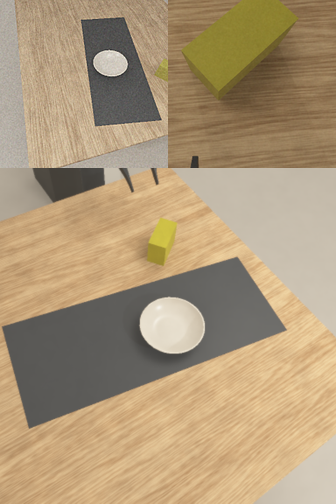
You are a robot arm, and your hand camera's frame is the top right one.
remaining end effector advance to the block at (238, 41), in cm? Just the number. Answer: 11.9
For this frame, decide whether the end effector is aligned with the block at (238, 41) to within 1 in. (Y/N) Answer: Y
